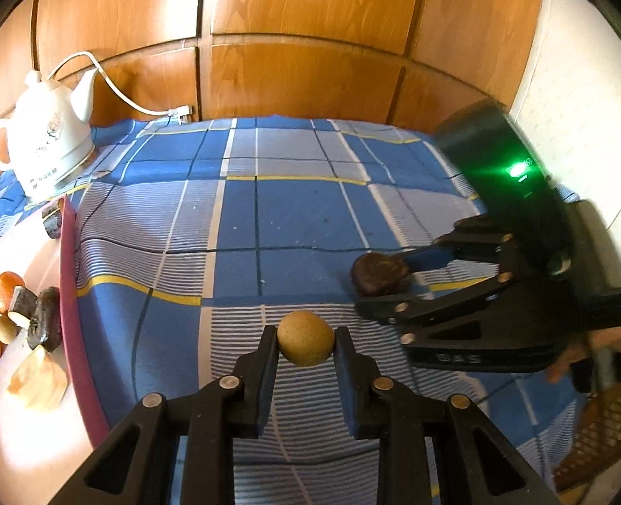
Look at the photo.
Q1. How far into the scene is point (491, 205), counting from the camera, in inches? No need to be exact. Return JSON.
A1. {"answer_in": 3}

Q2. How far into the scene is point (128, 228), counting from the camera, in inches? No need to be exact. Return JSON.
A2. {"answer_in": 8}

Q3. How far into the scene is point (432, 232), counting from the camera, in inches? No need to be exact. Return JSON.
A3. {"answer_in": 10}

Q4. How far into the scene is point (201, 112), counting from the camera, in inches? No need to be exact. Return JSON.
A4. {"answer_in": 16}

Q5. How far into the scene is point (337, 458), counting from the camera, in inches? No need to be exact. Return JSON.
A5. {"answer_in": 4}

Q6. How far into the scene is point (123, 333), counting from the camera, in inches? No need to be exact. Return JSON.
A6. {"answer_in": 5}

